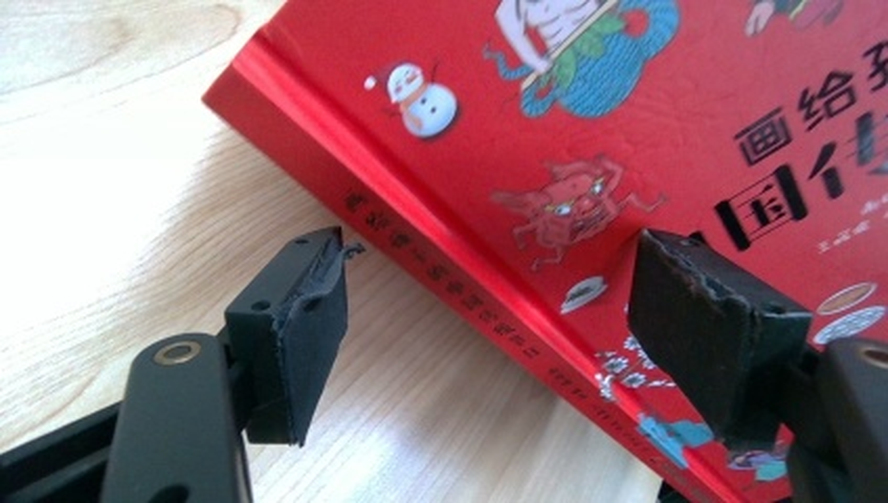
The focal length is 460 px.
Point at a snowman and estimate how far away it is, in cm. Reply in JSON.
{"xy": [424, 99], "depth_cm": 8.5}
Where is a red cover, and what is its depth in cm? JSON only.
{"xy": [692, 122], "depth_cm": 8.8}
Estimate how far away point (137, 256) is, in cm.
14.1
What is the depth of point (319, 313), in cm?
8.1
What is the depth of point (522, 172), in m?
0.09
